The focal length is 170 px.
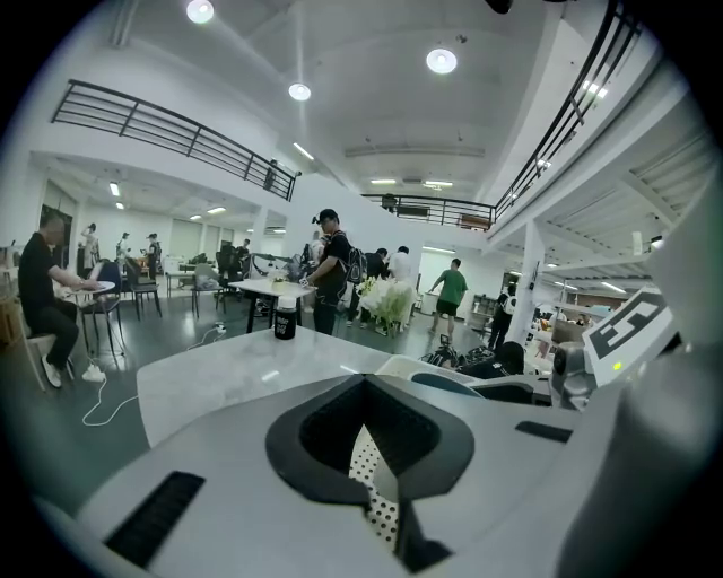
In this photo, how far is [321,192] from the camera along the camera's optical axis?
4079 millimetres

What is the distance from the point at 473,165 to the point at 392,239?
4.923m

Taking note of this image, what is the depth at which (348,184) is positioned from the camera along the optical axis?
272.22 inches

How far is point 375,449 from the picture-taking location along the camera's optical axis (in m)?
0.240

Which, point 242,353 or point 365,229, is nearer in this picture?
point 242,353

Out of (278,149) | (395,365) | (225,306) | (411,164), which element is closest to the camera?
(395,365)

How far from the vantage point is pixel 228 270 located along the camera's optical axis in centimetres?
290.9

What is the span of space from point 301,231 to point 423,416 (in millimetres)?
4776

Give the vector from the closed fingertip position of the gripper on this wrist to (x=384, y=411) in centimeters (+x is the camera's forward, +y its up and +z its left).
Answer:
(-2.8, -1.1, -0.5)

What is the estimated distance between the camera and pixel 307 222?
13.668 ft

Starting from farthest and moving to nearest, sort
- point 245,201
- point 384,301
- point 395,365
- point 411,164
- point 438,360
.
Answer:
point 411,164 → point 245,201 → point 438,360 → point 384,301 → point 395,365

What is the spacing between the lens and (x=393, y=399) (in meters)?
0.077

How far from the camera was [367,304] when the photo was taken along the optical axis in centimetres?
42.4

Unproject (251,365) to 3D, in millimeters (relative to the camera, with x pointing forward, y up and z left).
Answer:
(411, -203, 306)

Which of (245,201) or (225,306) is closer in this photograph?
(225,306)

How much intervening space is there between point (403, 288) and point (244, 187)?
4.755m

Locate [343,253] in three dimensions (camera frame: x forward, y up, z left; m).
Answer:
(1.527, 0.360, 0.153)

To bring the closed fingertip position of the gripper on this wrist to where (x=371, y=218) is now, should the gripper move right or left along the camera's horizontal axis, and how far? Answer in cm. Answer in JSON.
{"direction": "right", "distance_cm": 22.6}

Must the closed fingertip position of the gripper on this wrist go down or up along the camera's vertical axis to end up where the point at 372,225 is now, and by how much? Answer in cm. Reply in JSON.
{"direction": "up", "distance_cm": 157.8}

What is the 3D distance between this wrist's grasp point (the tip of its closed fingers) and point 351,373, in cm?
43.0

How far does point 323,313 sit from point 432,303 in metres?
4.526

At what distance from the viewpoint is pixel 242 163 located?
3039mm

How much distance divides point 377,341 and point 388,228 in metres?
2.416

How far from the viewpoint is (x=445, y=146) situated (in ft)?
13.943

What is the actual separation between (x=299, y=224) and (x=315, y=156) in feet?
10.044

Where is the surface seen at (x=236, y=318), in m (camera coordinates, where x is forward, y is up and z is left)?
(2.365, -0.416, 1.977)

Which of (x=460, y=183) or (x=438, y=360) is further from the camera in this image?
(x=460, y=183)
